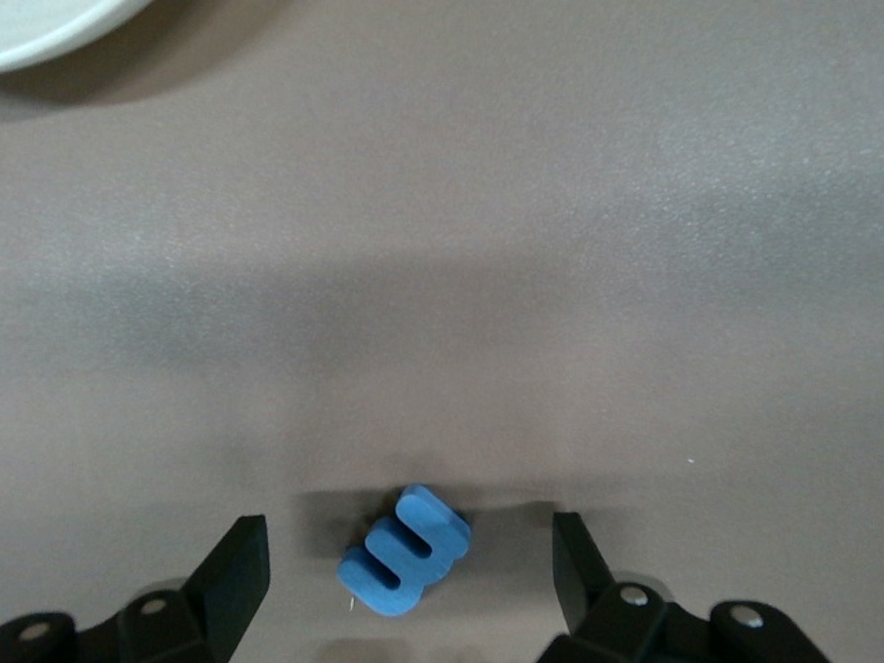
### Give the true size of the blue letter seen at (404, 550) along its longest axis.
Looks like 39 mm.

